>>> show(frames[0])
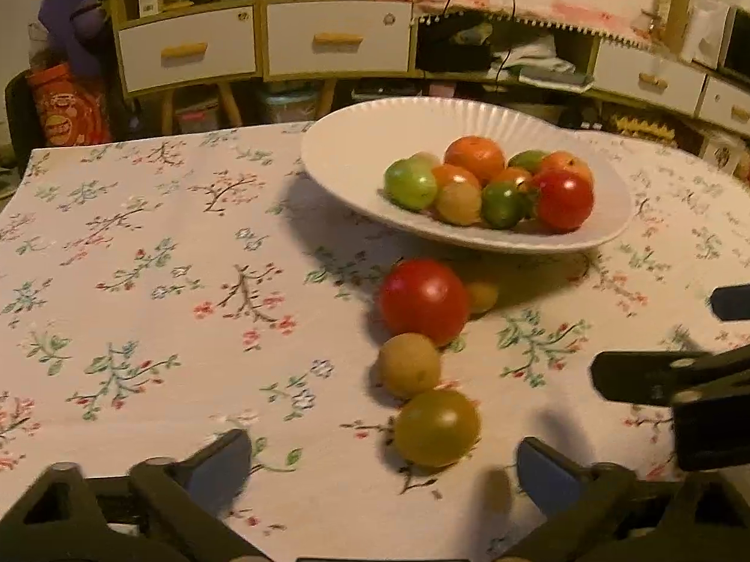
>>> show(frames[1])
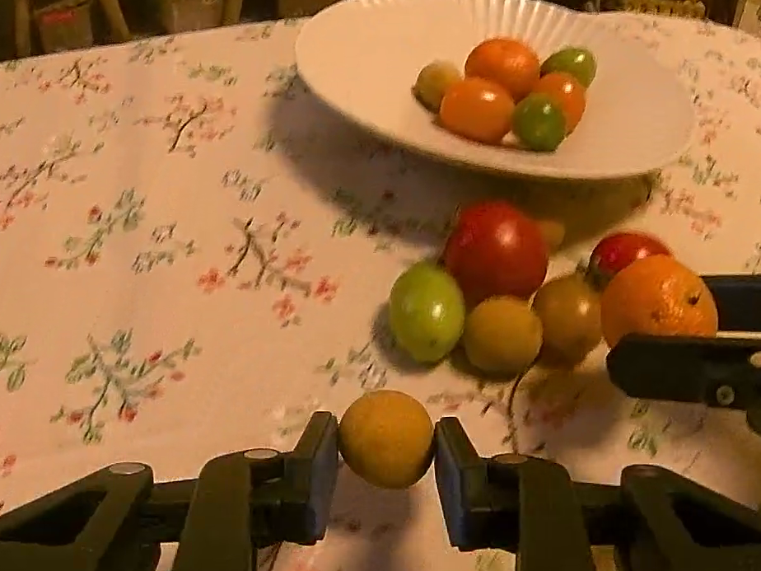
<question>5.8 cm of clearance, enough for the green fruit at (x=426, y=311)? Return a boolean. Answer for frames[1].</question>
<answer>True</answer>
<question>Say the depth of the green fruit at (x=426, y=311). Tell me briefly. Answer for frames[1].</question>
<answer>Close to 20.5 cm.</answer>
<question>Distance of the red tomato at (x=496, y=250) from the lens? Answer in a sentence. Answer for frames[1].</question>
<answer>It's roughly 21.7 cm from the lens.</answer>
